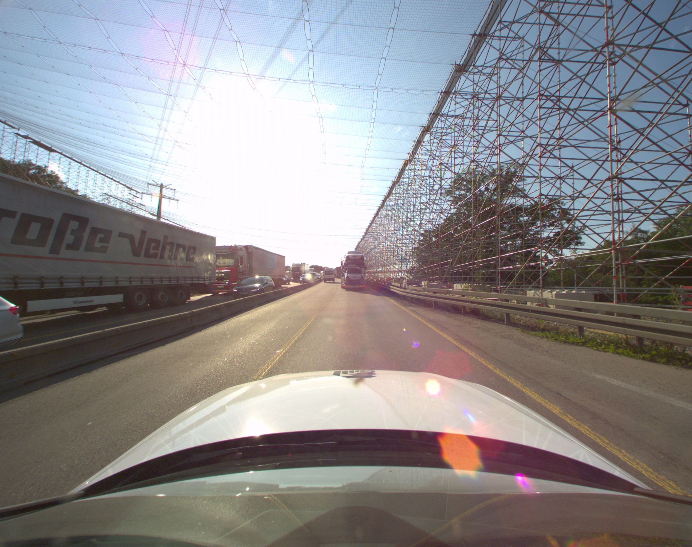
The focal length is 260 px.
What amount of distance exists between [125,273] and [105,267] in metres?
0.79

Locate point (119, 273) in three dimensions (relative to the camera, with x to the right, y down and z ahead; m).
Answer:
(-8.61, 0.06, 9.63)

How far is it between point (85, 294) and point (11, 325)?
5195 millimetres

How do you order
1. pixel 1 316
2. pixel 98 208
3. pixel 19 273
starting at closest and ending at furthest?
pixel 1 316 → pixel 19 273 → pixel 98 208

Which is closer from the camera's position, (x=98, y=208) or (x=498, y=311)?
(x=498, y=311)

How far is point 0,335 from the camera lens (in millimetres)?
4438

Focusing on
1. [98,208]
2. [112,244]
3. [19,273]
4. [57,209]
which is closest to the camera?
[19,273]

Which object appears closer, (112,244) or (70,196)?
(70,196)

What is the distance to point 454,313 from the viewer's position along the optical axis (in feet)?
31.8

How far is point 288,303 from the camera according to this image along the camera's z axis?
13.8 metres

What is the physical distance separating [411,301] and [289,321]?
7.68 meters

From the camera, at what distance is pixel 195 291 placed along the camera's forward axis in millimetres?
16232

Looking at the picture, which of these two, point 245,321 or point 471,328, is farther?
point 245,321

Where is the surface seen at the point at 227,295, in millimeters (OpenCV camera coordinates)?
(-9129, 1743, 19229)

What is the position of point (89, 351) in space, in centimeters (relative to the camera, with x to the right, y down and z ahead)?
(-463, 139, 458)

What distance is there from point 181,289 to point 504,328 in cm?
1442

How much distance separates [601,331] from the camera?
239 inches

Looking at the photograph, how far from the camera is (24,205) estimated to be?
6.90 m

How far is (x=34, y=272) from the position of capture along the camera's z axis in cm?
710

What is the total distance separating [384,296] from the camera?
18.0m

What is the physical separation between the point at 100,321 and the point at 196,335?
199 inches

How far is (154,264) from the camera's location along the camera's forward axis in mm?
11396

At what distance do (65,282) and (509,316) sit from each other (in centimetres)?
1342
